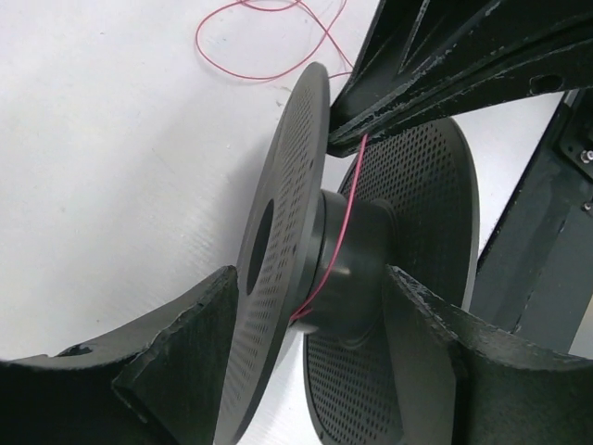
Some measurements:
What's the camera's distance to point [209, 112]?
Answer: 12.8 inches.
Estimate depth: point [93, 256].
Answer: 11.4 inches.
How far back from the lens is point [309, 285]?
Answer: 7.0 inches.
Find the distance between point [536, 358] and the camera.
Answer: 2.5 inches.
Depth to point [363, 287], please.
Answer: 7.3 inches.
